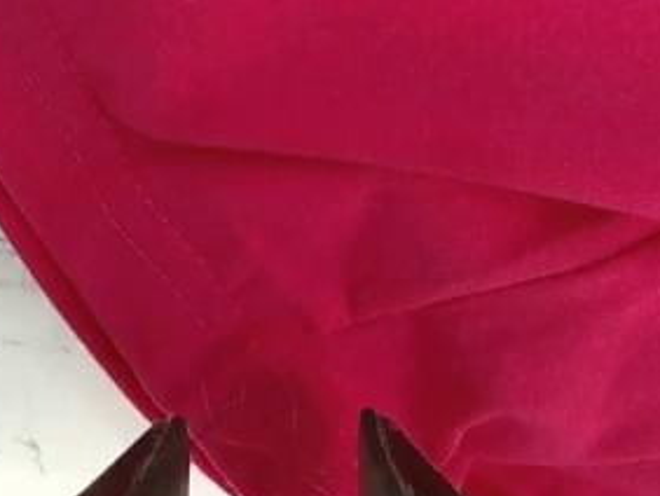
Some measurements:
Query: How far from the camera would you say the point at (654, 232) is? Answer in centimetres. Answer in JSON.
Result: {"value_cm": 14.7}
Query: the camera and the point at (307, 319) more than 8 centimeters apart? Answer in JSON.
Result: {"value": true}
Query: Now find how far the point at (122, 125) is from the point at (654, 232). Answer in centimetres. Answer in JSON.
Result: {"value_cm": 8.5}
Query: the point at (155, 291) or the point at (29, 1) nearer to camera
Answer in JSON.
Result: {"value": "point at (29, 1)"}
